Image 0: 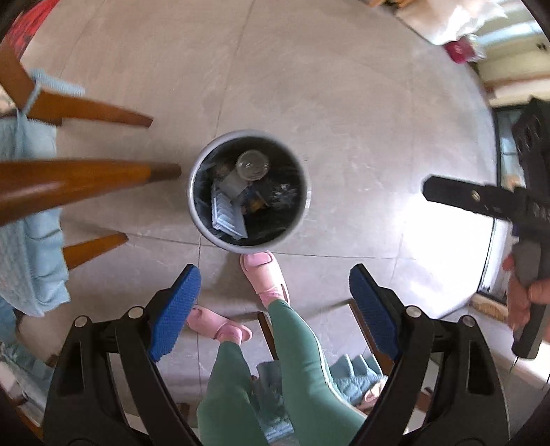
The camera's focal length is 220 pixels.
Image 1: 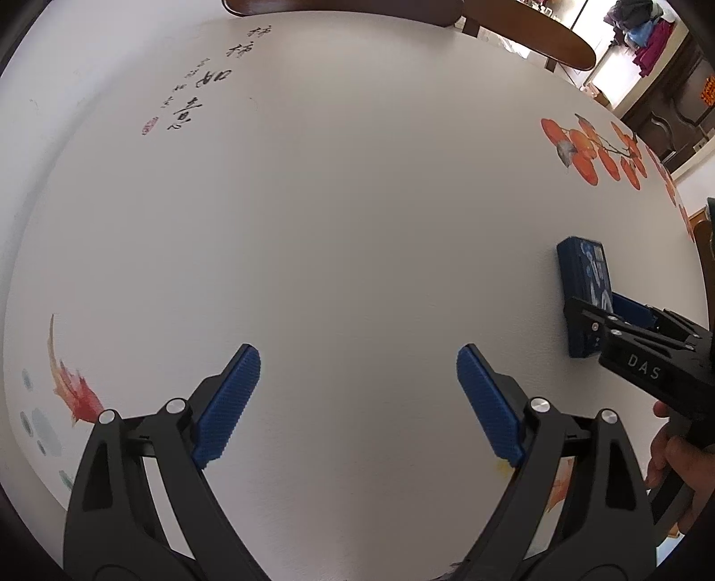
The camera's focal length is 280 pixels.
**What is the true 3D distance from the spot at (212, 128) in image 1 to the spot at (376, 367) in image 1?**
19.7 centimetres.

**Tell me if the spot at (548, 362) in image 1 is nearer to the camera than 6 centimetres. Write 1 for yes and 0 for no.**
0

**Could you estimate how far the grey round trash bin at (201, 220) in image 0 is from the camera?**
37.3 centimetres.

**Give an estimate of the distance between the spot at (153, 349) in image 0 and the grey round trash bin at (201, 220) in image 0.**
32.0 centimetres.

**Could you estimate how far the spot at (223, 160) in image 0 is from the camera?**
41.4 centimetres.

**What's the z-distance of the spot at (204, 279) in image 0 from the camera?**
61.3 centimetres.

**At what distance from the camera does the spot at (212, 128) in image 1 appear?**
16.0 centimetres.

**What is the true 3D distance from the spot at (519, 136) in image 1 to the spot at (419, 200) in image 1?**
15.9 centimetres.

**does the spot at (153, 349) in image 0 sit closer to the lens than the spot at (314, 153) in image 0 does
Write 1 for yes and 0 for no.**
1

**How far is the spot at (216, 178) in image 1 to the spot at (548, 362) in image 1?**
24.7 centimetres.

